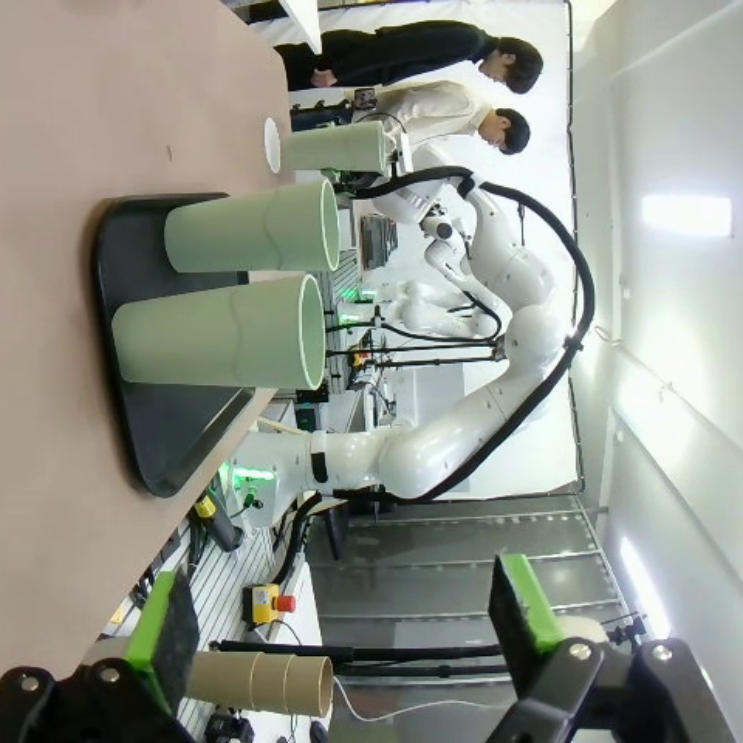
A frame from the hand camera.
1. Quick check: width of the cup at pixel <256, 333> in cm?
7.2 cm.
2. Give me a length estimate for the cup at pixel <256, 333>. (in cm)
16.6 cm.
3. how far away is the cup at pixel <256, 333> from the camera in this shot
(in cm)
37.8 cm.
